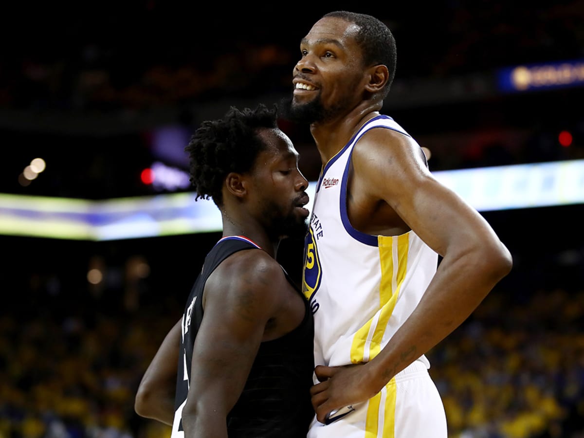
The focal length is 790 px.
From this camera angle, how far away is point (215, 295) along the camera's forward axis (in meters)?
2.65

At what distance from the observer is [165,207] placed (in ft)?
51.3

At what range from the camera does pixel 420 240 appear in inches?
107

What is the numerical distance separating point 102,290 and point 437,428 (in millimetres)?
16301

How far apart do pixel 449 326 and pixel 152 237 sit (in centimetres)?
1452

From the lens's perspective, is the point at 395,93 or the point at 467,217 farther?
the point at 395,93

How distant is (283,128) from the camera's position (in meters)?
15.9

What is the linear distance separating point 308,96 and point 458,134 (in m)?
13.5

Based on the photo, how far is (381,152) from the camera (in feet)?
8.48

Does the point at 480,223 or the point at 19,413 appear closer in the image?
the point at 480,223

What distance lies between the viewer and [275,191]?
2.94 m

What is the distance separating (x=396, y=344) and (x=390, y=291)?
253 millimetres

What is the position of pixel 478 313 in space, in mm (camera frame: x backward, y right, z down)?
(-14711, 3484, 1763)

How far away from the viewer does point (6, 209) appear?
15.7m

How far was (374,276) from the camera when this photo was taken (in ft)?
8.69

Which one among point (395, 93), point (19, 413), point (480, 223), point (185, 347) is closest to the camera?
point (480, 223)

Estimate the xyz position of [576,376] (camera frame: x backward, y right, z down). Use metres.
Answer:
(-10.80, 3.92, 2.16)

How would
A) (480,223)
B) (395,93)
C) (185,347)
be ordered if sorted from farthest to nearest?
(395,93) > (185,347) > (480,223)

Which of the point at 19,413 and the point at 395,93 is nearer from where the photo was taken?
the point at 19,413

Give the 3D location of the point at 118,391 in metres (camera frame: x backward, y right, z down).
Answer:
(-13.12, -2.90, 2.88)

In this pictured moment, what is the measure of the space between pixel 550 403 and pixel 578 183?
4290 millimetres

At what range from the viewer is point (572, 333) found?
12.7 meters

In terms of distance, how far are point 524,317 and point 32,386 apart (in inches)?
337
